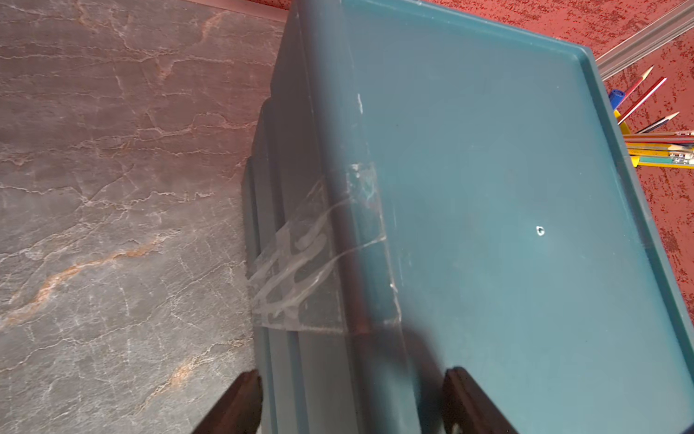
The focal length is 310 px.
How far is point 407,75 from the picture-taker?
126mm

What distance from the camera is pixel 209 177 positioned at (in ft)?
0.99

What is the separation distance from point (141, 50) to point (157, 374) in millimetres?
277

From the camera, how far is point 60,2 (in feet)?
0.94

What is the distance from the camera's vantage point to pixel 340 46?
111 mm

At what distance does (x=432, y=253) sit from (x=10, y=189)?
1.040 feet

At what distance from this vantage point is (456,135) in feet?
0.43

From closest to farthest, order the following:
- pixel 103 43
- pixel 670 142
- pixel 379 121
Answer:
pixel 379 121
pixel 103 43
pixel 670 142

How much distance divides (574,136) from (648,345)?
10.2cm

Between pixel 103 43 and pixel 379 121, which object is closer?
pixel 379 121

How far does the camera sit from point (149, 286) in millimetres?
262

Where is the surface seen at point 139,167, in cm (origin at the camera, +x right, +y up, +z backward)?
(-18.4, 4.1, -27.9)

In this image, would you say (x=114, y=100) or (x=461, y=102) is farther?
(x=114, y=100)

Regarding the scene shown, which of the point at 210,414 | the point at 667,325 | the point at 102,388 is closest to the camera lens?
the point at 210,414

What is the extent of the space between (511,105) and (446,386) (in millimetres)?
125

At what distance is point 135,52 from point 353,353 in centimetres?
34.9

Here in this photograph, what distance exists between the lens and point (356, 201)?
97 mm

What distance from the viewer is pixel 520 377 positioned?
0.11 m

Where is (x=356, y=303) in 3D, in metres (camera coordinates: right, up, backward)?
(0.003, -0.023, -0.090)

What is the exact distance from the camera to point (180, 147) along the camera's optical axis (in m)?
0.30

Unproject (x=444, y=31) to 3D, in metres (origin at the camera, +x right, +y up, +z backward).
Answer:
(0.046, 0.081, -0.143)

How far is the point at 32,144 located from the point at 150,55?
0.12 m
